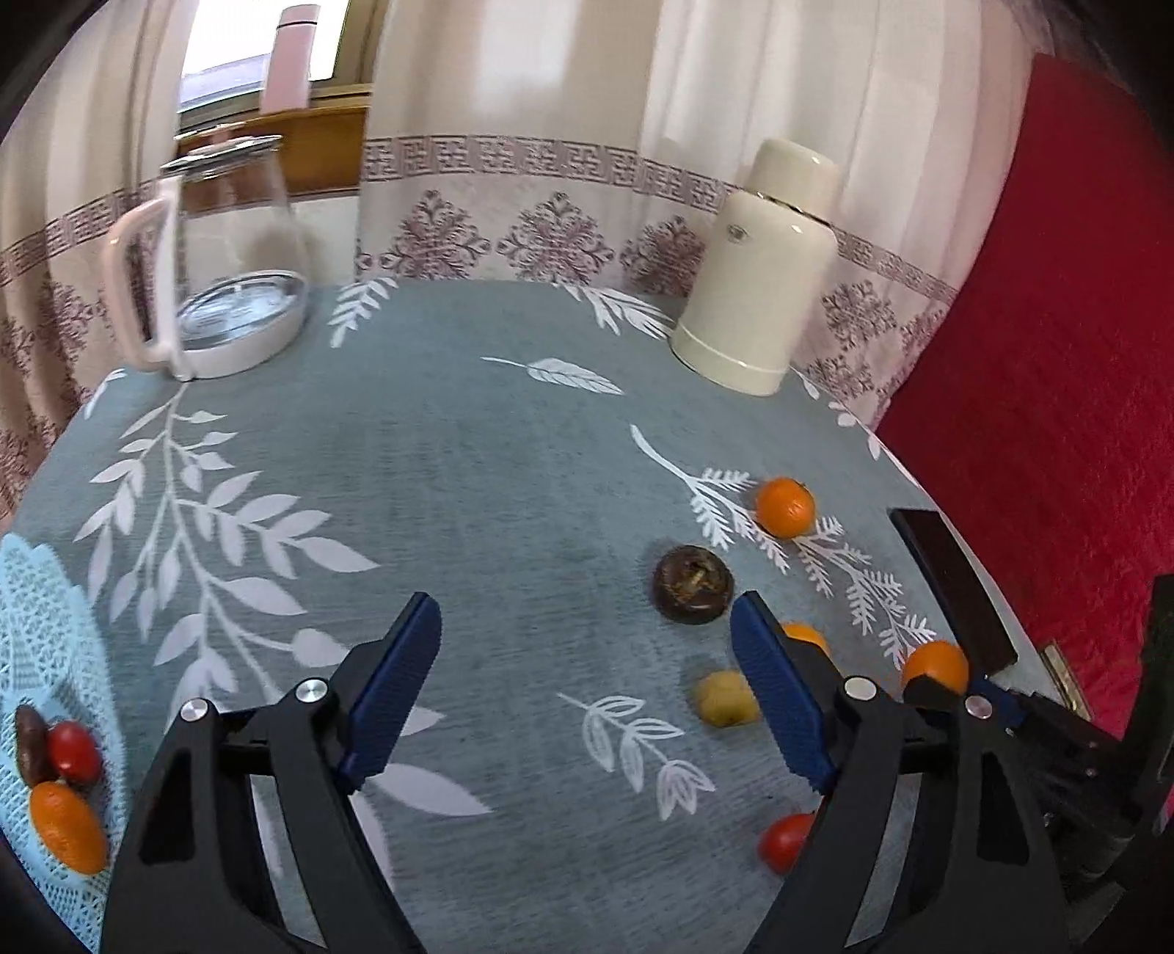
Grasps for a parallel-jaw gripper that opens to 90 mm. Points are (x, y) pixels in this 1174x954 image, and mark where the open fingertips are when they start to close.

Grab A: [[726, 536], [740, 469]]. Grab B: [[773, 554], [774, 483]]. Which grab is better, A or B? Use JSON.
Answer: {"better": "B", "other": "misses"}

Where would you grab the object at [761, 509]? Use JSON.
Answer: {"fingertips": [[747, 495], [812, 537]]}

